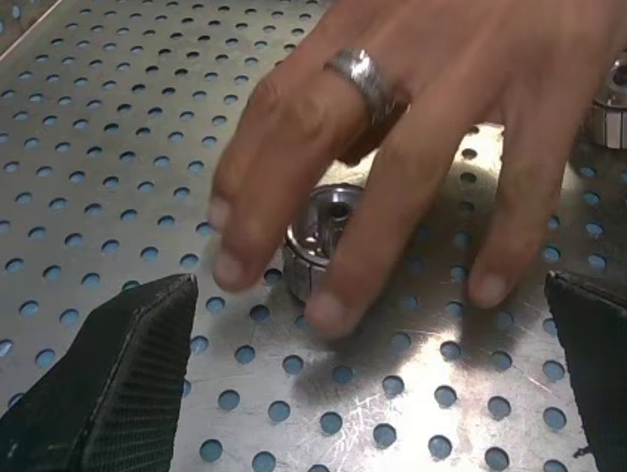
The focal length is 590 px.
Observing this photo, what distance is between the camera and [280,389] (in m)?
0.169

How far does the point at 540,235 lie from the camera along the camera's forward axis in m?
0.167

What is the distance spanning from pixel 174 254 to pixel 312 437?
8.3 centimetres

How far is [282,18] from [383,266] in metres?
0.196

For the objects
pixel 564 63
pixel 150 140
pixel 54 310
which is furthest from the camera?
pixel 150 140

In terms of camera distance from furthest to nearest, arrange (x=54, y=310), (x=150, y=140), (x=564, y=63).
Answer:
(x=150, y=140)
(x=54, y=310)
(x=564, y=63)

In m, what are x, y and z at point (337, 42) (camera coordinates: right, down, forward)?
(0.007, -0.057, 0.171)

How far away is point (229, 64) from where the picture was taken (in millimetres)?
282

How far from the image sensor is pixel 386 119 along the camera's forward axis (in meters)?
0.168

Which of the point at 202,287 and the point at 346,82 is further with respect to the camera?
the point at 202,287

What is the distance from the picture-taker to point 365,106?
0.521 ft

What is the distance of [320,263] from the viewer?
0.175 m

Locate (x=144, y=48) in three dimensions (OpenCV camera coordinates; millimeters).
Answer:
(-87, -96, 296)

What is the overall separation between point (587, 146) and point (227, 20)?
19.1 centimetres

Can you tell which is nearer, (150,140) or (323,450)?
(323,450)

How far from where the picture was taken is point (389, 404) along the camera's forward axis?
0.541 feet

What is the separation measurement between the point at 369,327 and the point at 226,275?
0.049m

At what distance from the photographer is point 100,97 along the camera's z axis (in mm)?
269

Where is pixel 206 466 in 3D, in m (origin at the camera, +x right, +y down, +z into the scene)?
(-0.029, 0.062, 0.155)

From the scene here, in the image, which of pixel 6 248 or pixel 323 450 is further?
pixel 6 248

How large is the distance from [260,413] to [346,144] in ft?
0.261

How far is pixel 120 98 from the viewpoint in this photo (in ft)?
0.878

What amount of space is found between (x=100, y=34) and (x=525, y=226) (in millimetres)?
247
